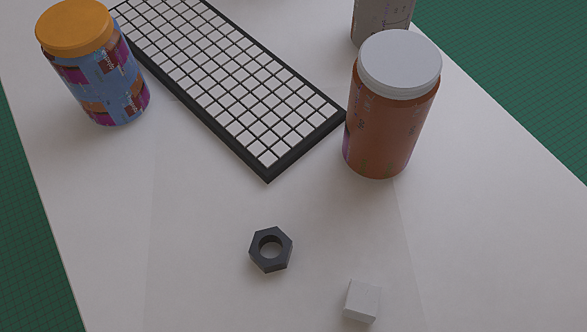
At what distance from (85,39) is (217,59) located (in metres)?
0.17

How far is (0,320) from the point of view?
3.523 ft

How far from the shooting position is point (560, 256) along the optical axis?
439 mm

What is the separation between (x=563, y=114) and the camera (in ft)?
4.41

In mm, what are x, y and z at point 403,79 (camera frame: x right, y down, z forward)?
(90, -71, 359)

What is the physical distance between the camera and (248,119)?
1.677 ft

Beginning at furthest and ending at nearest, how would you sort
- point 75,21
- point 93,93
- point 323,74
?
point 323,74
point 93,93
point 75,21

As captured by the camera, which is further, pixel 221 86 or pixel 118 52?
pixel 221 86

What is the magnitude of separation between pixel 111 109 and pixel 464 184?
0.41 meters

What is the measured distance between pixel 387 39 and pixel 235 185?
0.22 metres

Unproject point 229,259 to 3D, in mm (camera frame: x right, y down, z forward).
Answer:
(-65, 95, 445)

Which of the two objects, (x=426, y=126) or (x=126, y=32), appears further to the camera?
(x=126, y=32)

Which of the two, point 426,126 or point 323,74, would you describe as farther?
point 323,74

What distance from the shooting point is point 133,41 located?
1.897ft

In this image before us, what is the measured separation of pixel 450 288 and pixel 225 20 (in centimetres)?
43.7

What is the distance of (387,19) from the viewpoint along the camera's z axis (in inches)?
20.54

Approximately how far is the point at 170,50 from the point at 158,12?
0.08m

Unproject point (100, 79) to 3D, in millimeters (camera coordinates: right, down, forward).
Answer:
(-201, -90, 458)

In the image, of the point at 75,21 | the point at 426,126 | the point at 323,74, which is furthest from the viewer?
the point at 323,74

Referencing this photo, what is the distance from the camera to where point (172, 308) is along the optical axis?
422 mm

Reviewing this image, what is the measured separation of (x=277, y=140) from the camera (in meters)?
0.50

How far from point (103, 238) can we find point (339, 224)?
0.25 metres

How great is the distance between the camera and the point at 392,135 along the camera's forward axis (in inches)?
16.00
